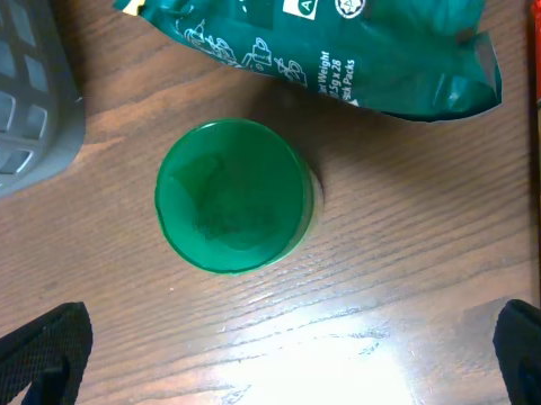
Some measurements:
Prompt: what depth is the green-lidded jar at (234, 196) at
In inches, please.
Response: 6.0 in

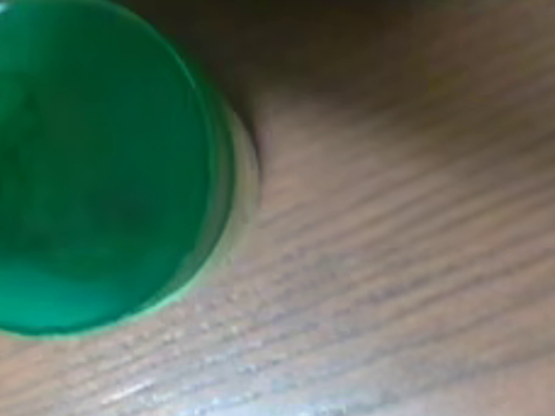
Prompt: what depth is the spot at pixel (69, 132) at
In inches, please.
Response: 5.6 in

